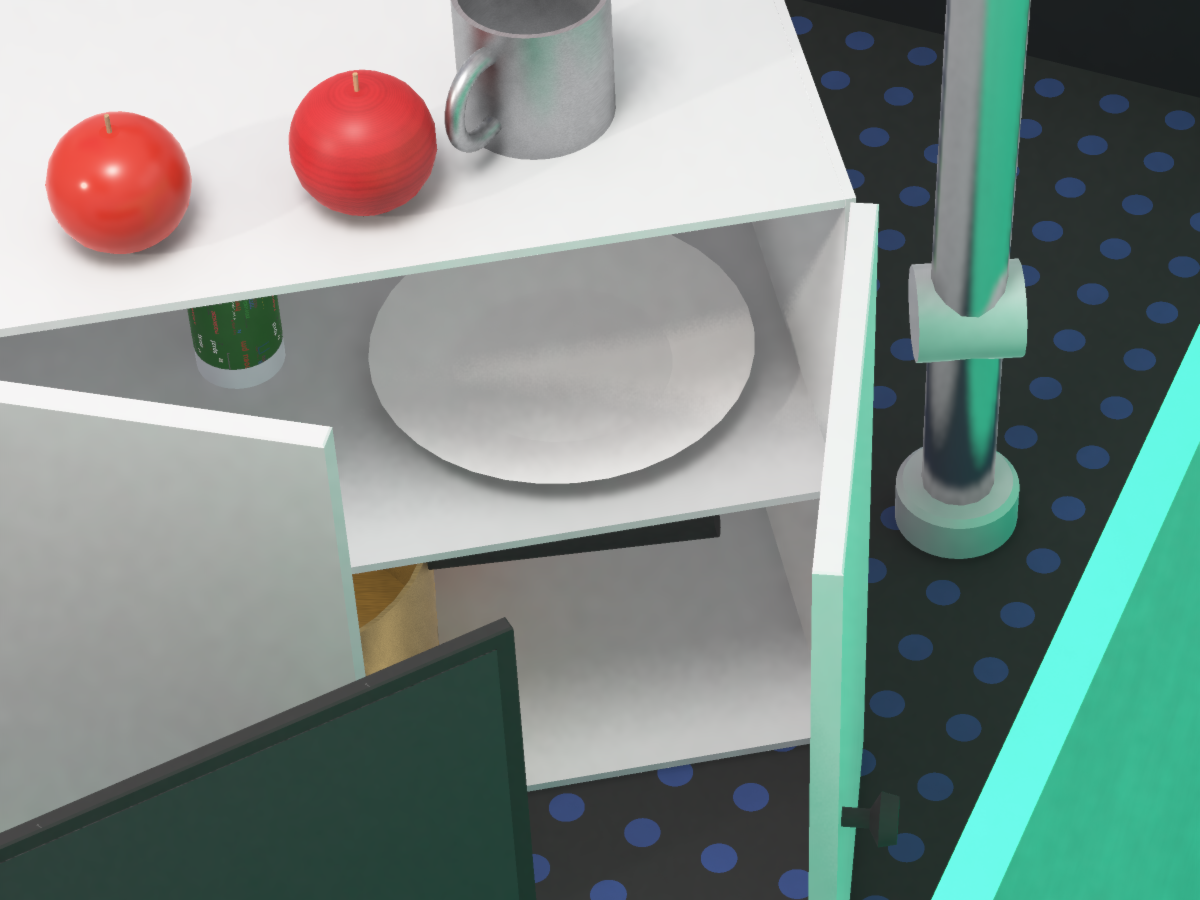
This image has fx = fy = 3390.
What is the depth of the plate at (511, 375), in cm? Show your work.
Physical size ~ 21.2 cm
Edge pixels: (378, 396), (753, 338)
Size in pixels = sqrt((753 - 378)**2 + (396 - 338)**2) = 379 px
Distance = focal length * physical size / size in pixels = 3390 * 21.2 / 379 = 189.6 cm
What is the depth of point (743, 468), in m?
1.84
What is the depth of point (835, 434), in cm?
156.9
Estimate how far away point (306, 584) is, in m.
1.65
